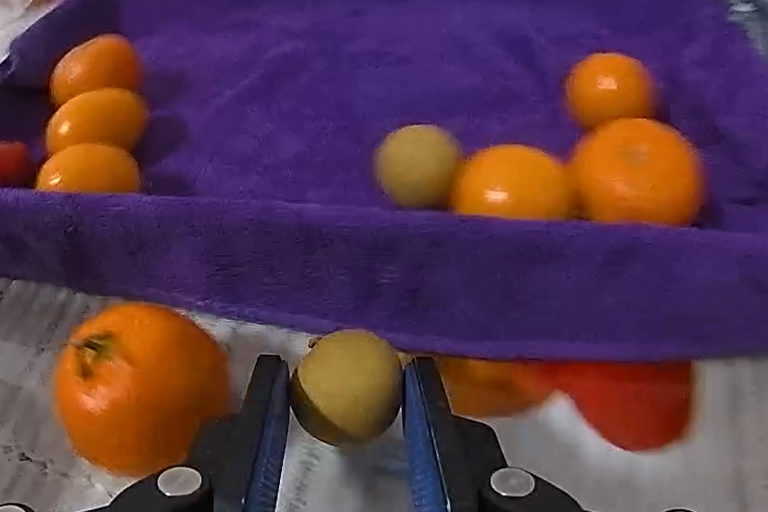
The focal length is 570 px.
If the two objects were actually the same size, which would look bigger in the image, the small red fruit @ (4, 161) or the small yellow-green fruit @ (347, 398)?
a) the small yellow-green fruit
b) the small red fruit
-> a) the small yellow-green fruit
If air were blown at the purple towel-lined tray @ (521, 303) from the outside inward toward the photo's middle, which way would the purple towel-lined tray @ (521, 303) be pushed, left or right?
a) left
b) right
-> a) left
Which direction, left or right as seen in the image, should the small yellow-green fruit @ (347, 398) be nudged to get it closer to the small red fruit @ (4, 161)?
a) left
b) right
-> a) left
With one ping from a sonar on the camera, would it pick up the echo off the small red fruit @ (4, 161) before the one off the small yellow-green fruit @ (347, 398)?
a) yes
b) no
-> b) no
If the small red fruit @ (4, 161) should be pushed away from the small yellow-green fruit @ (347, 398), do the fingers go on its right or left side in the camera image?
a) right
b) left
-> a) right
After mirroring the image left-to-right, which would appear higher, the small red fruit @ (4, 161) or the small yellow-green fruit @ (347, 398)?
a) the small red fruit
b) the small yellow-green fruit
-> a) the small red fruit
